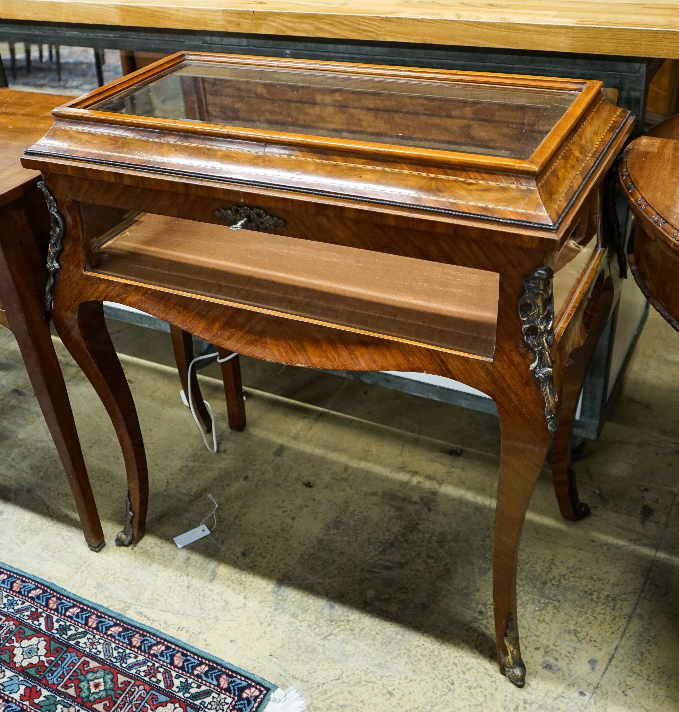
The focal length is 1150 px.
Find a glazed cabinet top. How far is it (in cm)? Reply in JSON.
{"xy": [352, 138], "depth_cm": 140.0}
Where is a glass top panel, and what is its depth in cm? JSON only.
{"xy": [353, 105], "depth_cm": 150.7}
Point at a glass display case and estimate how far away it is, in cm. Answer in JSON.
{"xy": [348, 240], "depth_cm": 136.5}
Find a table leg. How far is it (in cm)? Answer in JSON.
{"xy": [512, 517], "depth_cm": 149.6}
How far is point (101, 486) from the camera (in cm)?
206.1
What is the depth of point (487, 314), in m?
1.431
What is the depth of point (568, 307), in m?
1.450
